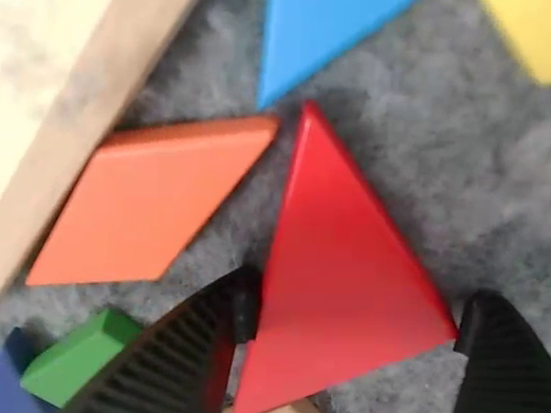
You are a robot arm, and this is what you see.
Compare the surface at (270, 390) with the red triangle at (342, 242): which one is closer to the camera?
red triangle at (342, 242)
Which object lies further away from the lens, the orange parallelogram at (151, 204) or the surface at (67, 346)?
surface at (67, 346)
how far away is the surface at (0, 67) from the camera in this shot
(in mm) Digits only.
92
